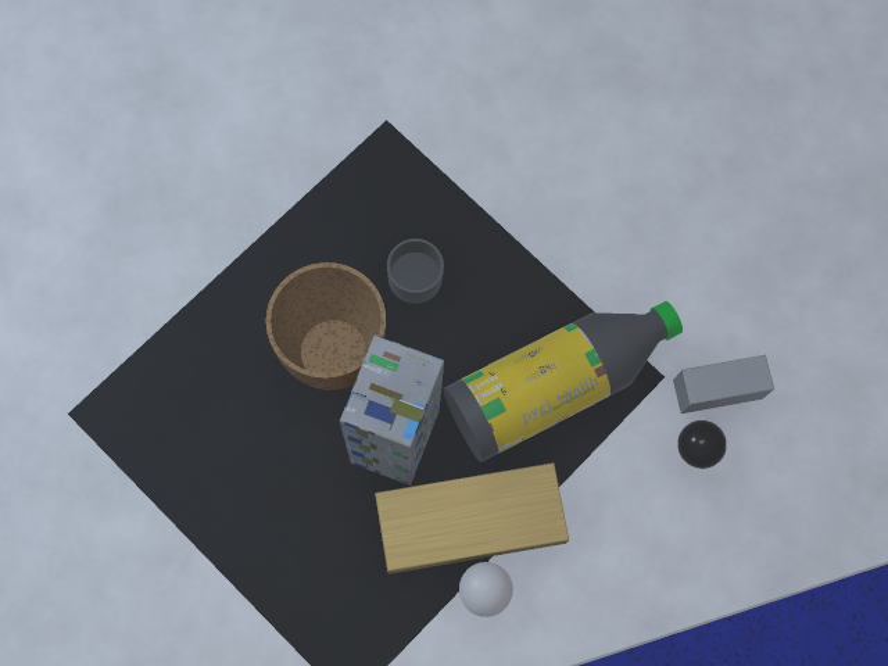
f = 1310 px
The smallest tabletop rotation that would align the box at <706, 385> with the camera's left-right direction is 11°.
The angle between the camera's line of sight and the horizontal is 75°.
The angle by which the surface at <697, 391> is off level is 1°.
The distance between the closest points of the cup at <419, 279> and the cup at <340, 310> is 0.032 meters.
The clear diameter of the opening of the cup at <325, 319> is 0.084 meters.
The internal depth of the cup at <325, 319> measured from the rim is 0.100 meters.
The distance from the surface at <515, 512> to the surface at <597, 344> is 0.149 meters.
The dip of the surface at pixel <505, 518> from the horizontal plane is 0°.
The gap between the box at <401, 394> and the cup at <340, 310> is 0.004 meters.
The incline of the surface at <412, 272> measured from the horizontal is 0°.
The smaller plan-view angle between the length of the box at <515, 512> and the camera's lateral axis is 10°.
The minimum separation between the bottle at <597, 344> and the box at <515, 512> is 0.010 meters.
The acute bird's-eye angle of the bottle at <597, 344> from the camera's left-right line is 28°.
